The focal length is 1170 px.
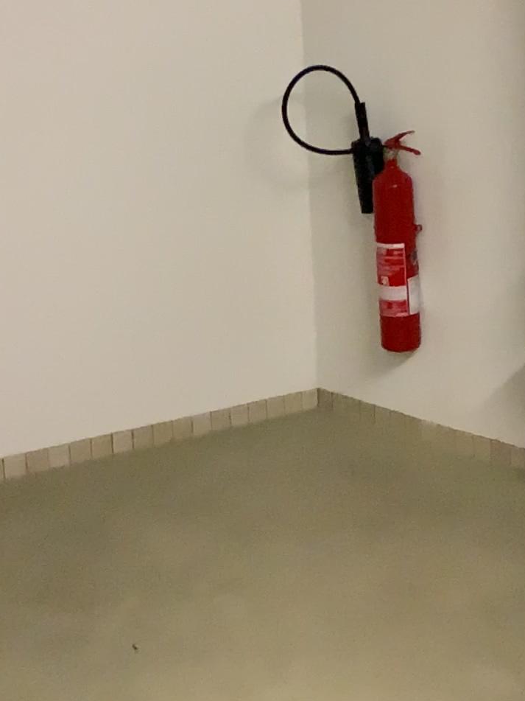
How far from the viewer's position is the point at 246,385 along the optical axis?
4343 mm

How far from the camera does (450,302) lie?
3.82 m

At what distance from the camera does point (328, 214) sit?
4.22m

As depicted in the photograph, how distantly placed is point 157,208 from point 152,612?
149 cm

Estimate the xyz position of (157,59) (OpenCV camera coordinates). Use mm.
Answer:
(-354, -976, 3887)

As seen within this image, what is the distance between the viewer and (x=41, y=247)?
12.7 ft

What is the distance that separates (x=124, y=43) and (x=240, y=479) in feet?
4.84

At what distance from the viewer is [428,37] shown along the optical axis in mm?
3646

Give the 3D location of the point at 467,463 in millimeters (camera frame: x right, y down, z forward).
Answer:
(660, 360, 3818)

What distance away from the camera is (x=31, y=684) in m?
2.79

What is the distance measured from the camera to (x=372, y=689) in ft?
8.76

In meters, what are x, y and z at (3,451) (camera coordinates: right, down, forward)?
(-0.85, 0.33, 3.97)

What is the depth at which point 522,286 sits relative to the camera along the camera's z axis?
363cm

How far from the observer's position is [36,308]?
3907 mm
